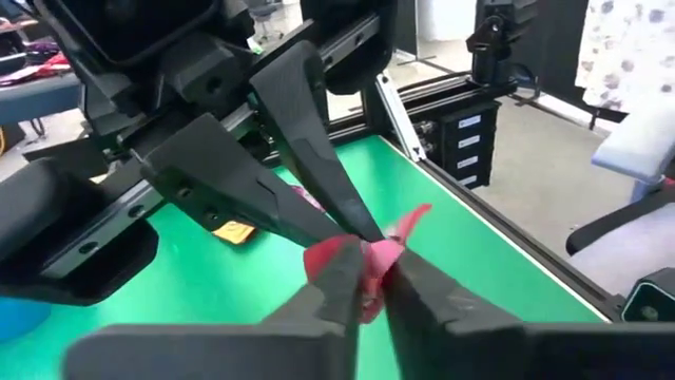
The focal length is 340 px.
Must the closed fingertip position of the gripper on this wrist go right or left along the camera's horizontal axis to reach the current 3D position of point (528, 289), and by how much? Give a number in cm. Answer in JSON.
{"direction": "right", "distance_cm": 14.7}

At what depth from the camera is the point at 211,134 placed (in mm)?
111

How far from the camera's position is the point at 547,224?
146.5 centimetres

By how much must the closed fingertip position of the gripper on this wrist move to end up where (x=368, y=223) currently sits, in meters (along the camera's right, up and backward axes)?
(0.000, 0.009, -0.008)

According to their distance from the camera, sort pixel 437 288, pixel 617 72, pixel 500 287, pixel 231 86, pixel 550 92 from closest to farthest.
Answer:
pixel 437 288
pixel 231 86
pixel 500 287
pixel 617 72
pixel 550 92

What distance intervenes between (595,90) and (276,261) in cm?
230.1

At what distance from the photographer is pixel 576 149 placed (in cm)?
189.5

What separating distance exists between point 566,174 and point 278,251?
1828 millimetres

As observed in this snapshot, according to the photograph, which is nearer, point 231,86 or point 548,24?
point 231,86

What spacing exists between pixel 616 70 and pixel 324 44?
229.9 cm

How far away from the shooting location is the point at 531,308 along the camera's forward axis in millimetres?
270

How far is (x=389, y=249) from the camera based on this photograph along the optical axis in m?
0.10

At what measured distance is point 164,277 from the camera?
0.36 metres

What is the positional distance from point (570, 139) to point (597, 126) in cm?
22.9

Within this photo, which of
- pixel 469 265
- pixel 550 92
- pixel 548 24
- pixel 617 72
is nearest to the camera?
pixel 469 265

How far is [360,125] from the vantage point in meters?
0.57

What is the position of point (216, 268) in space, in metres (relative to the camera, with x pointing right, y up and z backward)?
(-0.132, -0.080, -0.364)

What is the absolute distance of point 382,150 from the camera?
516mm

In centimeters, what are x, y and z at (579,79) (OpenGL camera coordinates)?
(141.7, 67.3, -200.1)

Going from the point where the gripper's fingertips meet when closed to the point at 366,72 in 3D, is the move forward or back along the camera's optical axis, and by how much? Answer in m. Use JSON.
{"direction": "forward", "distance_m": 0.068}

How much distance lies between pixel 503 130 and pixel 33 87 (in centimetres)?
225.8

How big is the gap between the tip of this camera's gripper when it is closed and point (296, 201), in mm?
31

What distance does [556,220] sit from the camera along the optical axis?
4.860 ft

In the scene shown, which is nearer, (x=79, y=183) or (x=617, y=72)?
(x=79, y=183)

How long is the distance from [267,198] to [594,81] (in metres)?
2.42

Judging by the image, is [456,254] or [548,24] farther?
[548,24]

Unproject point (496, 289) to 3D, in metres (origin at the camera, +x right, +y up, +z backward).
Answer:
(0.133, -0.082, -0.289)
